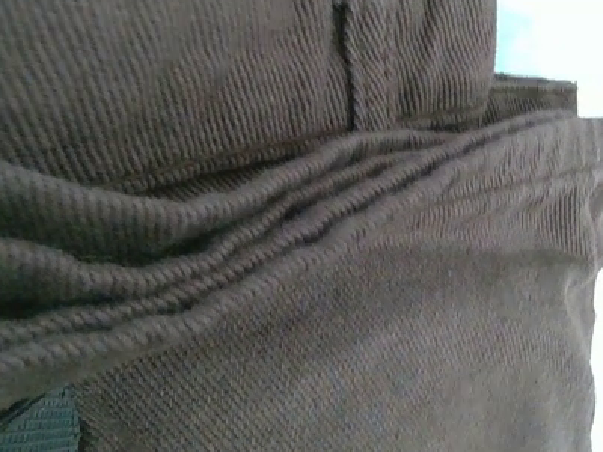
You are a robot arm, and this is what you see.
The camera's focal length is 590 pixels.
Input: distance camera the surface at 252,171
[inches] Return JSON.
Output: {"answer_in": 4.7}
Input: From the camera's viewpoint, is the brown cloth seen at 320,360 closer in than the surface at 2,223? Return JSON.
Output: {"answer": false}
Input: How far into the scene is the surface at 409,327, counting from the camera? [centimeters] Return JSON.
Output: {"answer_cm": 14.1}
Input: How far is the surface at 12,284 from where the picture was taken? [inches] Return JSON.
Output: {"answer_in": 3.5}
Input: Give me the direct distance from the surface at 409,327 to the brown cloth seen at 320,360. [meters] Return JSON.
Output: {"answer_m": 0.027}
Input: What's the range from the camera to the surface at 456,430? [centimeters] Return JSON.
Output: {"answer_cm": 15.2}
